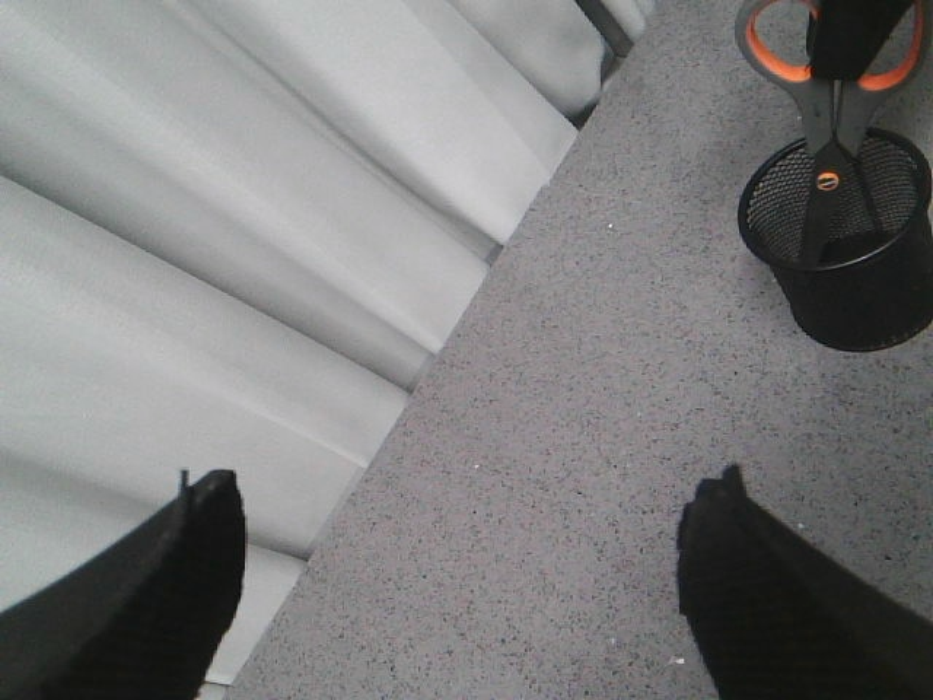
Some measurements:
**Question:** Say the move that gets the fingers lined up with the scissors. Use centimetres.
**Answer:** 17.4 to the right / 4.6 up

**Question:** Would a 40 cm advance of the TCP along its approach vector fall short of the scissors? True or false?
**Answer:** false

